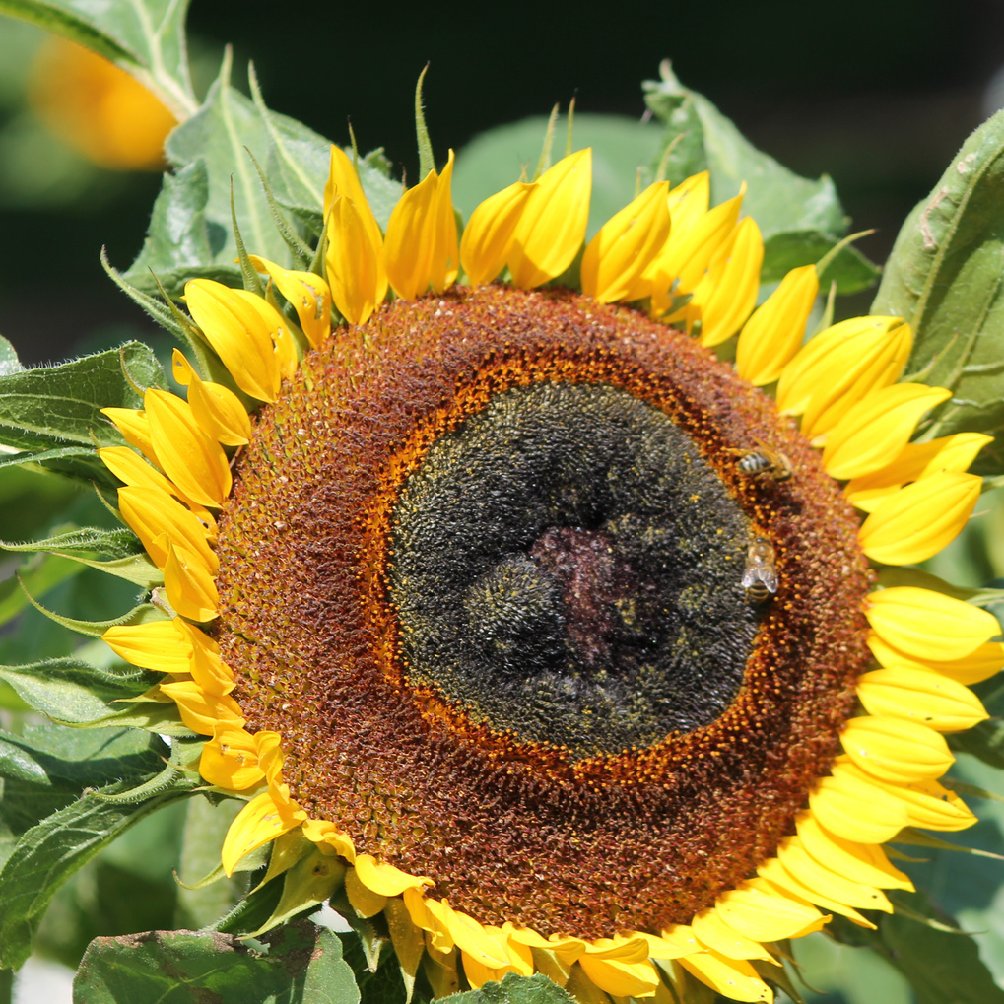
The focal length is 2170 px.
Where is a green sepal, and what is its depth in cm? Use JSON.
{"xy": [56, 400], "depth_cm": 46.5}
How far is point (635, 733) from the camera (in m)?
0.488
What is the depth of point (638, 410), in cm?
50.3
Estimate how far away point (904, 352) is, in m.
0.505
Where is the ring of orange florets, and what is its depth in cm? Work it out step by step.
Location: (430, 743)
Edges: (287, 393), (761, 862)
Apparent span = √((761 - 287)² + (862 - 393)²) = 667 px
Physical span ≈ 14.9 cm
Depth = focal length × physical span / apparent span = 2170 × 14.9 / 667 = 48.5 cm
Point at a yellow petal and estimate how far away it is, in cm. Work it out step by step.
Location: (915, 467)
Edges: (846, 497), (990, 436)
Apparent span = √((990 - 846)² + (497 - 436)²) = 156 px
Physical span ≈ 3.6 cm
Depth = focal length × physical span / apparent span = 2170 × 3.6 / 156 = 50.1 cm
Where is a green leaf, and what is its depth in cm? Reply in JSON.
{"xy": [987, 298], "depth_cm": 50.4}
